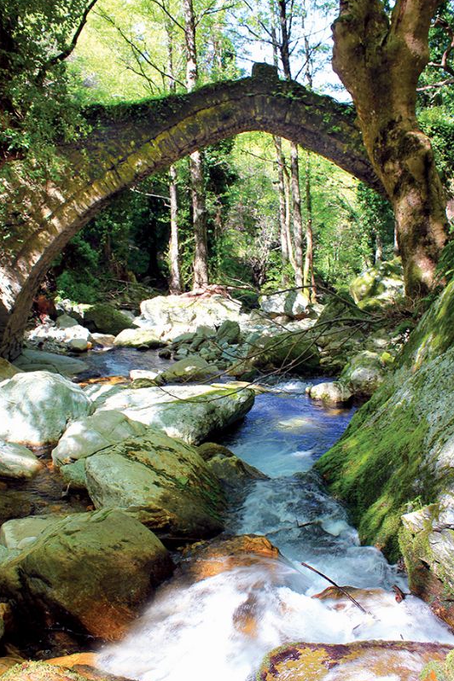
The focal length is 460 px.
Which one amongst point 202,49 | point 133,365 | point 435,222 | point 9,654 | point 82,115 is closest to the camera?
point 9,654

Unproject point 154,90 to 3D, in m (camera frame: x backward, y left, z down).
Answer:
(-19.55, 3.09, -10.63)

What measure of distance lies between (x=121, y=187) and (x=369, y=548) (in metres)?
7.79

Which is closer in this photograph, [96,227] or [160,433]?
[160,433]

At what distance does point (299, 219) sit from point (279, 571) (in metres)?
13.1

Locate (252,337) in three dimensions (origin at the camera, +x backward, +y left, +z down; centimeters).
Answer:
(-1250, -69, -8)

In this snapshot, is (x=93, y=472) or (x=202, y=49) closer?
(x=93, y=472)

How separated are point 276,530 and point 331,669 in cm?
183

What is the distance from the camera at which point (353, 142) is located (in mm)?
8907

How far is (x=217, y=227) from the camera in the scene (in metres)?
20.6

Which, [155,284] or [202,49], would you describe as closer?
[202,49]

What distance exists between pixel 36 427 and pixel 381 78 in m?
5.48

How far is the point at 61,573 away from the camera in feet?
8.42

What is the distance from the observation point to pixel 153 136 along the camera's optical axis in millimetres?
8857

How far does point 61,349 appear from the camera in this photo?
12.2 meters

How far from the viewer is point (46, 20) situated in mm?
5907

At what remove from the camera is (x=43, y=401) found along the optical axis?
583 centimetres

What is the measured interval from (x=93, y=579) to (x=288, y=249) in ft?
64.6

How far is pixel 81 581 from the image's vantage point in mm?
2571

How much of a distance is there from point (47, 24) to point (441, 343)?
243 inches

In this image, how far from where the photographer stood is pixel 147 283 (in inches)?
905

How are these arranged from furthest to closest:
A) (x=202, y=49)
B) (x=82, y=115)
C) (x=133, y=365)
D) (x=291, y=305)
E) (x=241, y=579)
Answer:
(x=202, y=49)
(x=291, y=305)
(x=133, y=365)
(x=82, y=115)
(x=241, y=579)

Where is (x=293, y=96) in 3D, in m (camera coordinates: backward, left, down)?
(-9.12, -1.32, -4.86)
